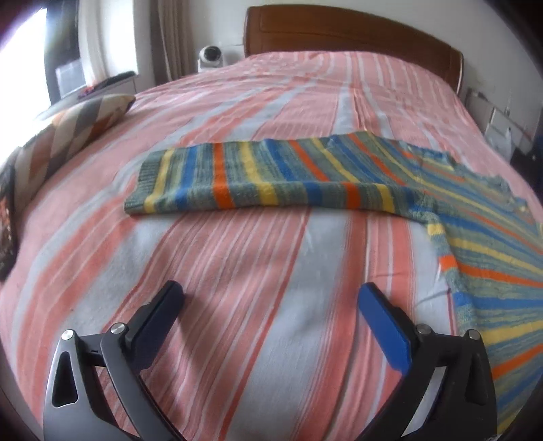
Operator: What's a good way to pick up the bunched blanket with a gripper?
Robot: Pinch a raised fold and lift gently.
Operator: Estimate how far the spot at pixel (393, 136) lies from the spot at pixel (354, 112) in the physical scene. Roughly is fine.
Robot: roughly 9 cm
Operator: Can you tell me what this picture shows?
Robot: A gripper's dark fingers reach over a bed with striped bedding, with a rumpled striped blanket lying across it.
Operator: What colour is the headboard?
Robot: Brown
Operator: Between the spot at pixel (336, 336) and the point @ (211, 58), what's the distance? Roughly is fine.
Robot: roughly 209 cm
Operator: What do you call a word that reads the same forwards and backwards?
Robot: It is called a palindrome.
